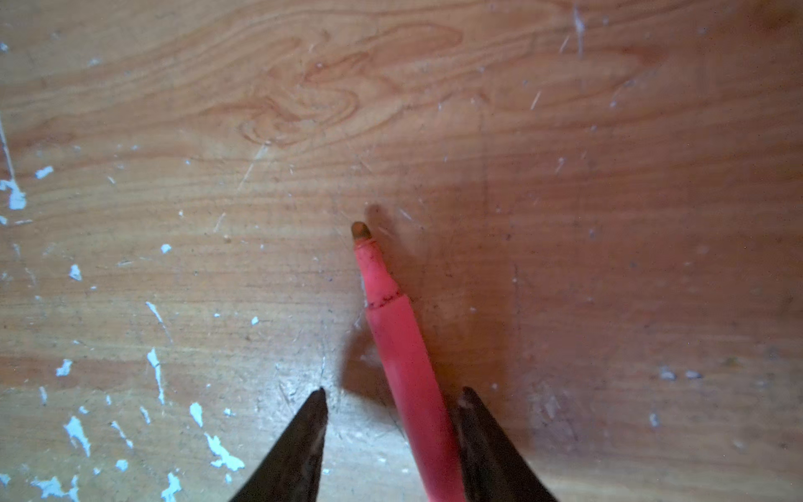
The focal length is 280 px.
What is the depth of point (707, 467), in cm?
8.5
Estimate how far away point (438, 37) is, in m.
0.089
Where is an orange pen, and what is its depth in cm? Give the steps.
Position in the image: (389, 311)
Edge pixels: (384, 370), (428, 356)
Size in pixels = √((428 - 384)² + (370 - 356)²) = 46 px
Physical size ≈ 1.5 cm
Distance = focal length · physical size / size in pixels = 280 · 1.5 / 46 = 9.1 cm
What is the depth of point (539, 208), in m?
0.088
